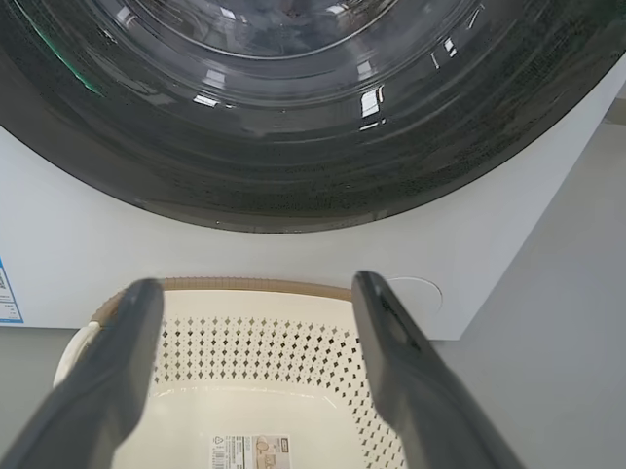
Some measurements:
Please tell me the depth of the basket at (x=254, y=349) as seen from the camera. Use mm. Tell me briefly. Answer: Roughly 503mm.
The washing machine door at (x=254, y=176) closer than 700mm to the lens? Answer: Yep.
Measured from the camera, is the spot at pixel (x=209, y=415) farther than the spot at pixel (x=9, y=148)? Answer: Yep.
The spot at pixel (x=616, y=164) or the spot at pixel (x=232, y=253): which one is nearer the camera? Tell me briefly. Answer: Looks like the spot at pixel (x=232, y=253).
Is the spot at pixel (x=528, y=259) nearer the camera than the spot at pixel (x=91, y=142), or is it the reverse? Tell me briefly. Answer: Should be the spot at pixel (x=91, y=142).
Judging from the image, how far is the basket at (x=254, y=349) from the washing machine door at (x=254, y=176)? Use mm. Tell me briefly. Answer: About 223mm.
